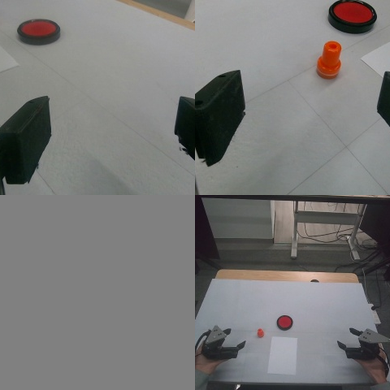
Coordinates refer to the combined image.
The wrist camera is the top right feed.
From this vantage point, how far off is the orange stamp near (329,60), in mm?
179mm.
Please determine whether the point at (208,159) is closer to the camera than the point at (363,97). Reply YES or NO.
YES.
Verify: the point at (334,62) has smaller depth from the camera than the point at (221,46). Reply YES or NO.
YES.
